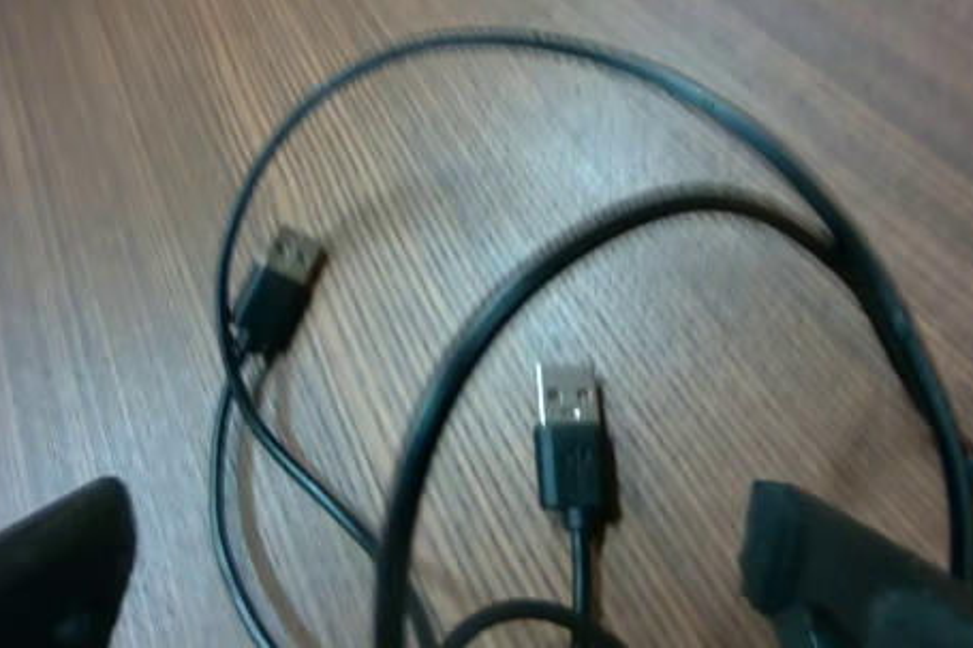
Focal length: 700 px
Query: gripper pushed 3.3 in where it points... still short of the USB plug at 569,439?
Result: no
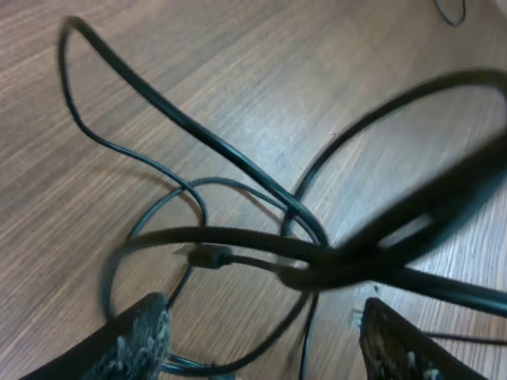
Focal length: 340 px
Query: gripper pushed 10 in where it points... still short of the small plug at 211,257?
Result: no
